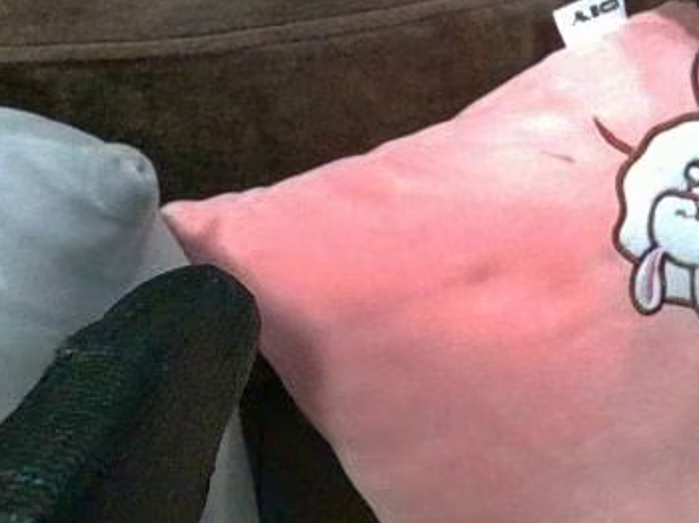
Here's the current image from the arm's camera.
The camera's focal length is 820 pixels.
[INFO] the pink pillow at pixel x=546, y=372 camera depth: 293 millimeters.
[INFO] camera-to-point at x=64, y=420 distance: 68 millimeters.
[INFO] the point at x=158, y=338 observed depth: 78 millimeters.
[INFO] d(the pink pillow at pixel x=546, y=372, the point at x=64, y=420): 246 millimeters.
